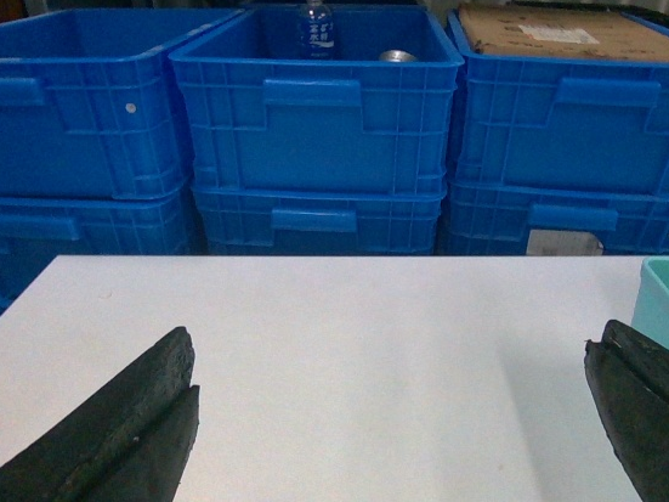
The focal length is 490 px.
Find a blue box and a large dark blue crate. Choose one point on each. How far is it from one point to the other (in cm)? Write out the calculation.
Blue box: pixel (356, 122), depth ≈ 54.5 cm
Large dark blue crate: pixel (590, 125), depth ≈ 56.6 cm
Difference in the image plane ≈ 27.2 cm
Depth difference = 56.6 - 54.5 = 2.1 cm
Total distance = √(difference in the image plane² + depth difference²) = √(27.2² + 2.1²) = 27.3 cm
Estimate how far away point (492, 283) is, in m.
0.531
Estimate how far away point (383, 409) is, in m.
0.389
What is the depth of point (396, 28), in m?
0.877
